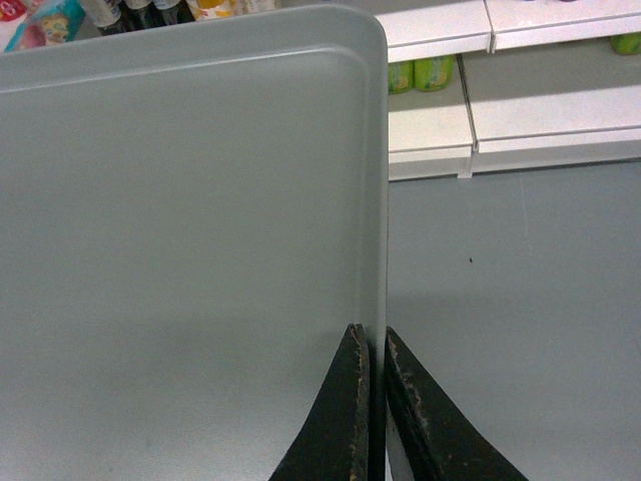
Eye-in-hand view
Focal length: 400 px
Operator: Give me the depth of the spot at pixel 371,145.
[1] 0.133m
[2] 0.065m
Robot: [1]
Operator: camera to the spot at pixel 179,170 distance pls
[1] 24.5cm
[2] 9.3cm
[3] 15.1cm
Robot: [3]
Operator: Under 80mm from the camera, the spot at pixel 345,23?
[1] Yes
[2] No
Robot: [2]
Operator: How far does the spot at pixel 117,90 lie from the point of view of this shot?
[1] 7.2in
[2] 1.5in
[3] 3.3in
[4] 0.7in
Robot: [1]
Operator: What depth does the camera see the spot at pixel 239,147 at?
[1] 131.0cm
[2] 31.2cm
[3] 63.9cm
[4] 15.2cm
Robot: [4]
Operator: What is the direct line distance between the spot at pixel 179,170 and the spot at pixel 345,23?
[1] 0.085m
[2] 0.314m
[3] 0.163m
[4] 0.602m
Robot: [1]
